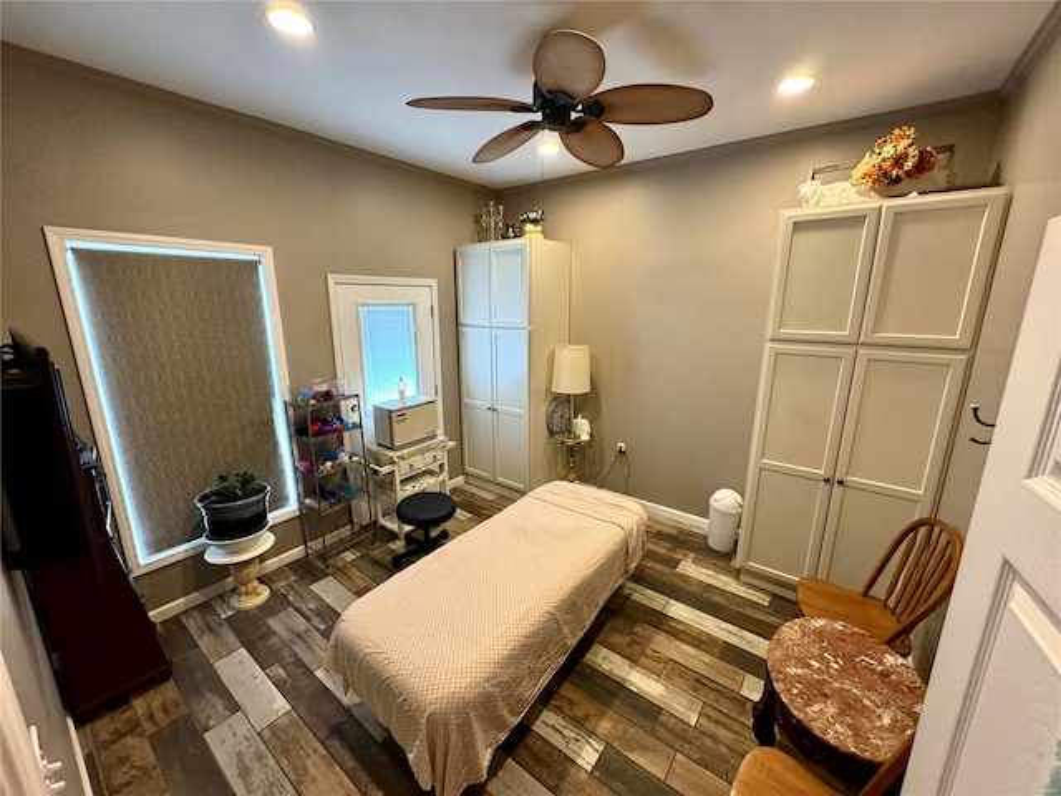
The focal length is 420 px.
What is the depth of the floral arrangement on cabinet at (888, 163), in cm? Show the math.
Endpoints: (863, 190), (931, 146)
Physical size ≈ 36.2 cm
Apparent size = sqrt((931 - 863)^2 + (190 - 146)^2) = 81 px
Depth = focal length * physical size / apparent size = 420 * 36.2 / 81 = 187.7 cm
